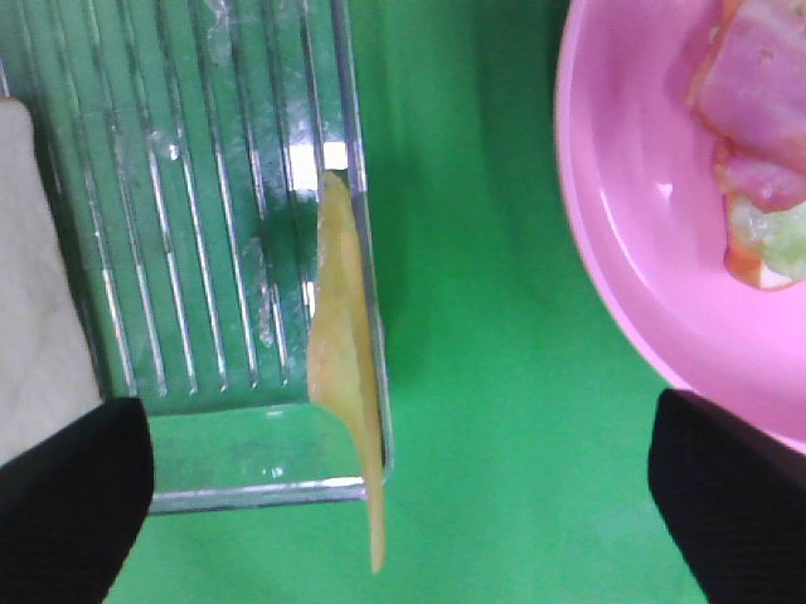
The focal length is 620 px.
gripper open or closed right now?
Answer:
open, fingers wide apart
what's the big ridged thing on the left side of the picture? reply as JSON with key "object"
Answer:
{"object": "clear tray"}
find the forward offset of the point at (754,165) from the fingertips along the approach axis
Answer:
Approximately 6.7 cm.
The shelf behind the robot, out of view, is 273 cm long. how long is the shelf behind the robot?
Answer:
The shelf behind the robot is 273 cm long.
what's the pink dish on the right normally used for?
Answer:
It's normally used for holding or serving food.
